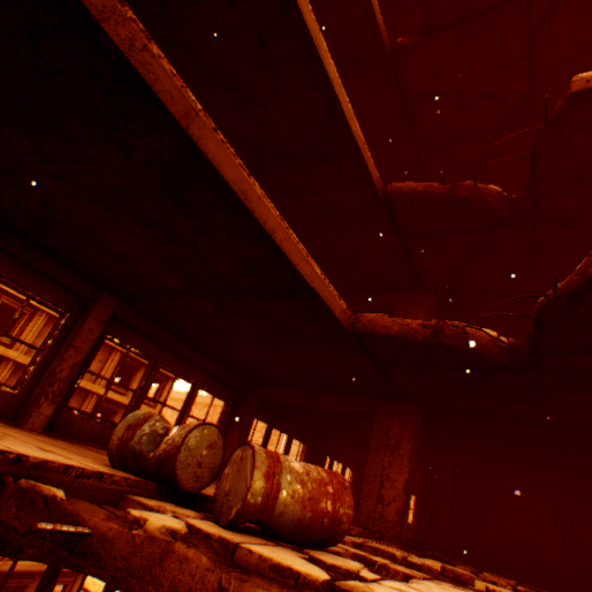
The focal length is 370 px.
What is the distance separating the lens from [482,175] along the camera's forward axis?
9617 mm

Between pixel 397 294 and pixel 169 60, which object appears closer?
pixel 169 60

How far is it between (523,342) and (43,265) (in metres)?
7.84

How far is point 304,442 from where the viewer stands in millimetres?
13747

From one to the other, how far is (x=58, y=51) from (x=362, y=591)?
4117 mm

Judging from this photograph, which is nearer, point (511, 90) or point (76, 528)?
point (76, 528)

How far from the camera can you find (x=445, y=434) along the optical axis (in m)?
9.89

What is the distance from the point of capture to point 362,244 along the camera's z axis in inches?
343

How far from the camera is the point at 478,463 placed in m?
11.2

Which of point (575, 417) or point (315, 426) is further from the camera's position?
point (315, 426)

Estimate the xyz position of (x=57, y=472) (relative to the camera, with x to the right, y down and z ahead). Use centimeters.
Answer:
(-149, 111, 239)

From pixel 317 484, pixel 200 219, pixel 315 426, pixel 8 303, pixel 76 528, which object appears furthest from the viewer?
pixel 8 303

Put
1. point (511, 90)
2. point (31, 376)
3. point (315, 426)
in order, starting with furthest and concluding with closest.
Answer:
1. point (315, 426)
2. point (511, 90)
3. point (31, 376)

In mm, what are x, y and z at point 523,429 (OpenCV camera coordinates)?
(4896, 2857, 7630)

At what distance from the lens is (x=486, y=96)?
25.8 ft

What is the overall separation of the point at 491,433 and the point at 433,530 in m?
4.42

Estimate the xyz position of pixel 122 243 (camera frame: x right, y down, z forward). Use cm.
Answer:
(-250, -76, 550)

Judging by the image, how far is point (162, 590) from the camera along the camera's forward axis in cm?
181

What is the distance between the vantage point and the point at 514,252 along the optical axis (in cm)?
751

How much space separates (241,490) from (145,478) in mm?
1124

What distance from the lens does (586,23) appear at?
6.40m

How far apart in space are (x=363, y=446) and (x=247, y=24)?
41.5 ft

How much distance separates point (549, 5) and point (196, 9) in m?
6.09
